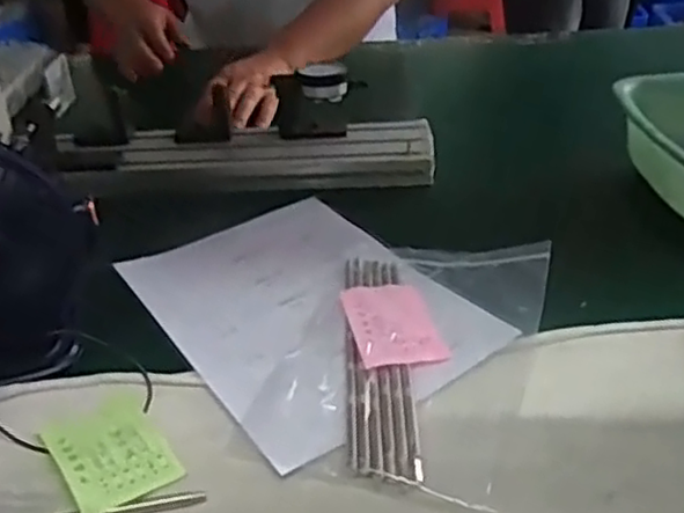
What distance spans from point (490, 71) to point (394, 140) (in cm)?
44.0

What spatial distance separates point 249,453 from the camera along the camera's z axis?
1.679 feet

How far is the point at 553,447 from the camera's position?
499 millimetres

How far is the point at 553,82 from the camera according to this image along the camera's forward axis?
3.946 ft

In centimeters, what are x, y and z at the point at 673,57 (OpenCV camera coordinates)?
(52.1, -31.3, 120.9)

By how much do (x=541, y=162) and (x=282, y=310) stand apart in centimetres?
71.9

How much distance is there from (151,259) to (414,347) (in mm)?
285

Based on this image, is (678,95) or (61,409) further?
(678,95)

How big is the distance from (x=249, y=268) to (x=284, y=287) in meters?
0.05

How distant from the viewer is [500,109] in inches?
48.29

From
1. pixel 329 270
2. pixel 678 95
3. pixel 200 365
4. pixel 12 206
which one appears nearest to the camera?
pixel 12 206

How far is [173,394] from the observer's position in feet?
1.87

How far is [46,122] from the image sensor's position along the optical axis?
827mm

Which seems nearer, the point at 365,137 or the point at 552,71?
the point at 365,137

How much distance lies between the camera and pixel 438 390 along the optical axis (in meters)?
0.54

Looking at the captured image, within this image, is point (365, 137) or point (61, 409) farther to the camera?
point (365, 137)

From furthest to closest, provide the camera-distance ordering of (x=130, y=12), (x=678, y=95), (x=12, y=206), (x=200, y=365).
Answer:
(x=130, y=12), (x=678, y=95), (x=200, y=365), (x=12, y=206)

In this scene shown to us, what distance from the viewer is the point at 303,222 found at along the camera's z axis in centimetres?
77.6

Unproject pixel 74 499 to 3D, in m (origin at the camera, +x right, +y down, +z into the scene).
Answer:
(-0.165, 0.150, 0.492)

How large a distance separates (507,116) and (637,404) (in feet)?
2.54

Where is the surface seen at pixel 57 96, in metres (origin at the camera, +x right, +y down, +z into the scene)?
(-0.315, -0.177, 0.881)

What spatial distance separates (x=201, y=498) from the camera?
49.2cm

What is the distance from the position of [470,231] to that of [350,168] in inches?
18.99
